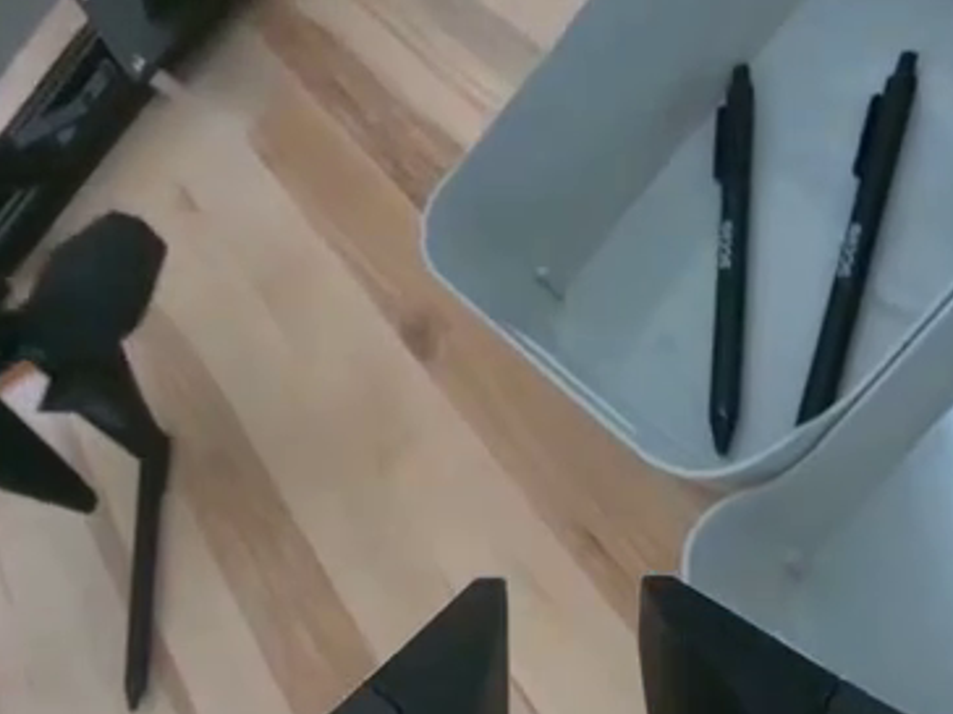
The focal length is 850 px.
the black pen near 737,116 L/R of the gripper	right
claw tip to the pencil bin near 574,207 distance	22.6 cm
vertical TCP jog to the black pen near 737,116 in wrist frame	6.5 cm up
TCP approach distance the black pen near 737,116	23.2 cm
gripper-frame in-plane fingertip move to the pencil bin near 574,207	1.9 cm right, then 3.3 cm up
